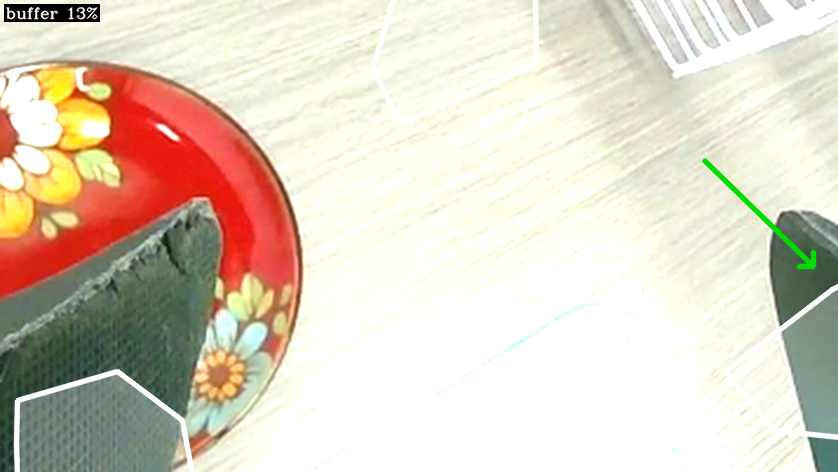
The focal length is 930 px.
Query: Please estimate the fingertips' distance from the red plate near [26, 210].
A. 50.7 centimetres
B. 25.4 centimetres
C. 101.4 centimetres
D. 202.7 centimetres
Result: B
